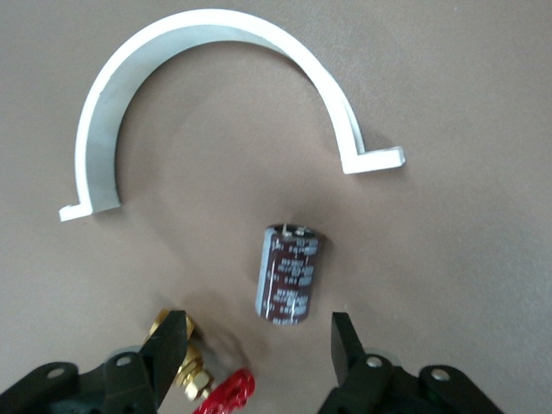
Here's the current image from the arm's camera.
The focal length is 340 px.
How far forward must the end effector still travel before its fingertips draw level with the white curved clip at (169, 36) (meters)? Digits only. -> 0.019
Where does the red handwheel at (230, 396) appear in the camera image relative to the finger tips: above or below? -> Below.
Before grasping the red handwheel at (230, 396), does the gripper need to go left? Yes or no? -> Yes.
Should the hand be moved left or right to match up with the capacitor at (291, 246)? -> right
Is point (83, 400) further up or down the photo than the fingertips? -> Down.
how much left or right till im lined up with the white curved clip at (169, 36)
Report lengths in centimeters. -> left 4.6
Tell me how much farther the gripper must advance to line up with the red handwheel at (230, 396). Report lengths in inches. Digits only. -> 0.5
